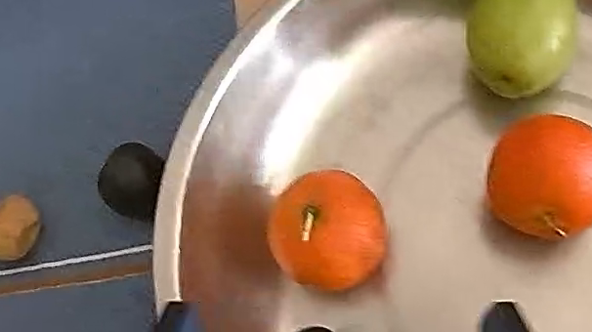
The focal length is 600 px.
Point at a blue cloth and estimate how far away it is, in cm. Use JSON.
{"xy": [59, 25], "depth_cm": 25.7}
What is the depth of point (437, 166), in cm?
20.6
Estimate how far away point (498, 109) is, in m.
0.210
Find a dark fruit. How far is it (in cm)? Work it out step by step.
Location: (130, 175)
Edges: (122, 214), (138, 143)
Size in pixels = √((138 − 122)² + (214 − 143)²) = 73 px
Actual size ≈ 2.6 cm
Distance from the camera = focal length × actual size ÷ size in pixels = 600 × 2.6 ÷ 73 = 21.4 cm
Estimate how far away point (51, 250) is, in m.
0.216
